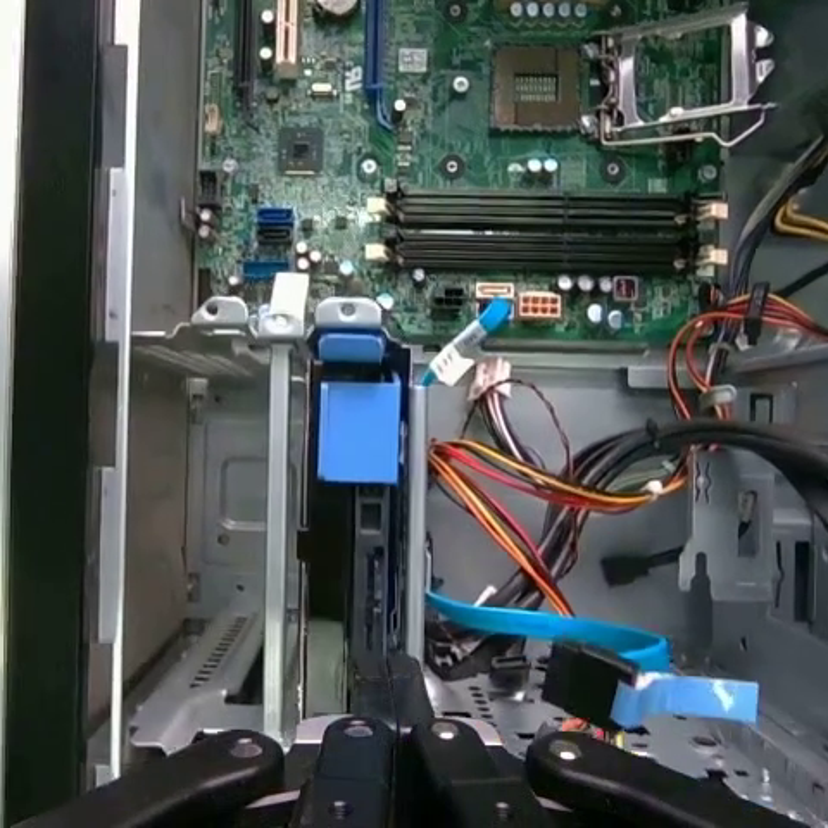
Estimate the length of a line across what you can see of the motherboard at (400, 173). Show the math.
Real span ≈ 24.0 cm
Endpoints: (199, 173), (720, 173)
Span in the image = 720 − 199 = 521 px
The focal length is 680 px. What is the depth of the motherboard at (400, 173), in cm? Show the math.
Depth = focal length × real span / span in the image = 680 × 24.0 / 521 = 31.3 cm
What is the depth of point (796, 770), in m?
0.200
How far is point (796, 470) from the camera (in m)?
0.236
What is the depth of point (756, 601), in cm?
27.8
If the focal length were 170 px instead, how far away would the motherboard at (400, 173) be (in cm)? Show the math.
Depth = focal length × real span / span in the image = 170 × 24.0 / 521 = 7.8 cm
